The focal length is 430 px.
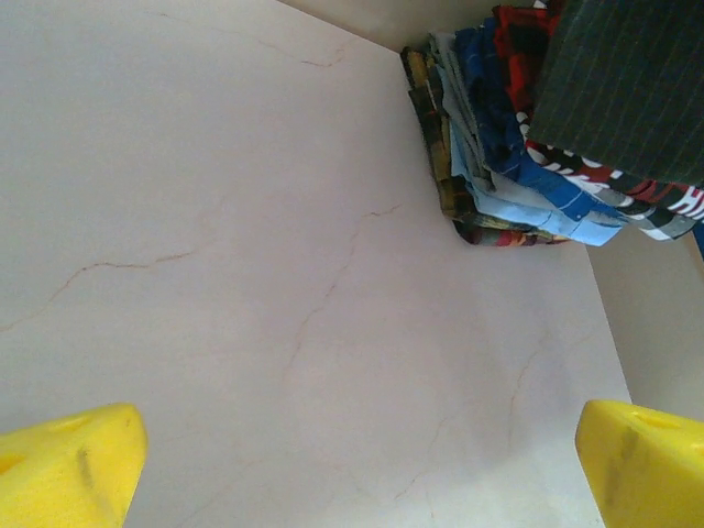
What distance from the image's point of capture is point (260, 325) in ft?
1.073

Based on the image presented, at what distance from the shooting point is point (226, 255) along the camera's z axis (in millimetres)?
327

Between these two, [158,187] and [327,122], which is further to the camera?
[327,122]

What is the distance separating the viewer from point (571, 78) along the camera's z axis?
30.2 centimetres

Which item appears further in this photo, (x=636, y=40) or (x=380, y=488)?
(x=380, y=488)

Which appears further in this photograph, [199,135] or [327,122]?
[327,122]

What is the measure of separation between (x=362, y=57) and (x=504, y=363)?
385mm

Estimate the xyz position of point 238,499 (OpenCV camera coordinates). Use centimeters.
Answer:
(-7.5, 15.5, 28.1)

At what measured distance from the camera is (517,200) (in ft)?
1.537

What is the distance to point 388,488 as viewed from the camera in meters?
0.350

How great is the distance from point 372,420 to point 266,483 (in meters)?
0.102

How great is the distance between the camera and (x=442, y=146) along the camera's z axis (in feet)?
1.608

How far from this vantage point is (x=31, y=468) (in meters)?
0.066

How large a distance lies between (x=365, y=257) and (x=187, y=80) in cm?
21.5

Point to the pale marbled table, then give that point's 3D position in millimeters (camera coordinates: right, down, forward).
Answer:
(221, 220), at (-101, -33, 333)

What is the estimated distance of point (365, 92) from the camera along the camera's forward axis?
1.584 feet

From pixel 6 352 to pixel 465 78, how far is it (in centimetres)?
46.4

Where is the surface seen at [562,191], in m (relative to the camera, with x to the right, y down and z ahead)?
(0.219, -0.075, 0.449)
